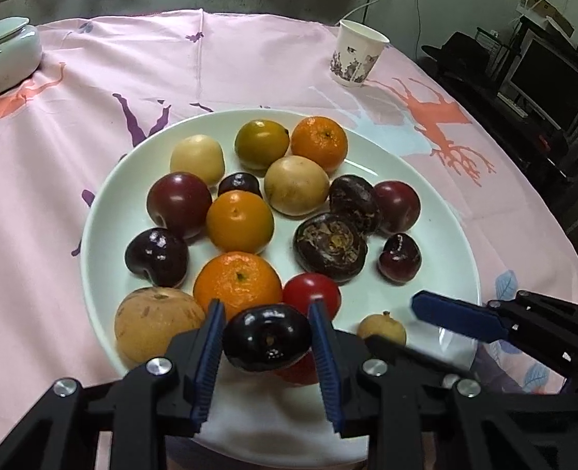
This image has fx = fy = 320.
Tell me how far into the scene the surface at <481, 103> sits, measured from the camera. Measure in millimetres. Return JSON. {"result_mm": 911}
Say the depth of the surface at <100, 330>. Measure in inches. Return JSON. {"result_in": 4.7}
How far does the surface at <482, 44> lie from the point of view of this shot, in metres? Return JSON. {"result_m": 1.048}
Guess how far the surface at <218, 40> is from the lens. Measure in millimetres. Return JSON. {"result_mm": 410}
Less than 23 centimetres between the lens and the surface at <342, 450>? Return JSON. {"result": true}
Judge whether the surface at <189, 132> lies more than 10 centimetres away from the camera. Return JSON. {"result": true}
